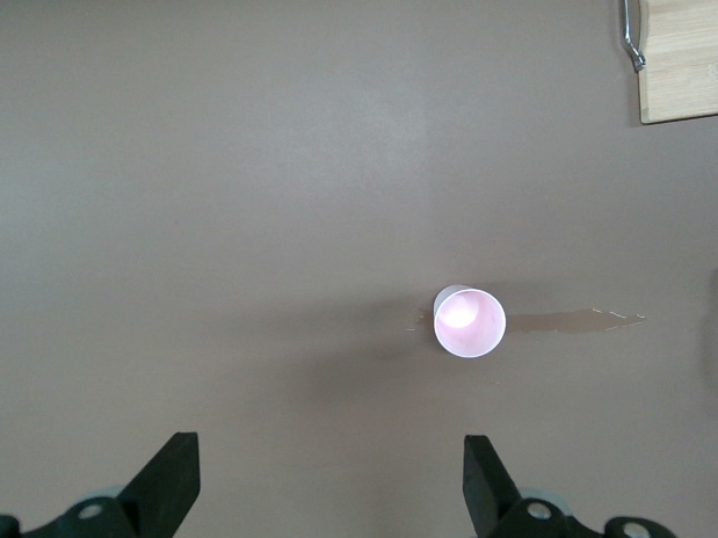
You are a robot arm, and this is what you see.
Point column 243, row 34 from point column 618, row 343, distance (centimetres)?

My estimate is 59.4 cm.

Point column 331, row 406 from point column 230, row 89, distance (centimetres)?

My estimate is 41.1 cm.

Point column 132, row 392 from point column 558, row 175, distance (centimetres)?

My estimate is 60.6 cm.

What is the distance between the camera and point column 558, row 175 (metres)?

That's 0.537 m.

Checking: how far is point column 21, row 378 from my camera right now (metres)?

About 0.589 m from the camera.

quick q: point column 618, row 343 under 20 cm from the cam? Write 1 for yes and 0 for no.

0

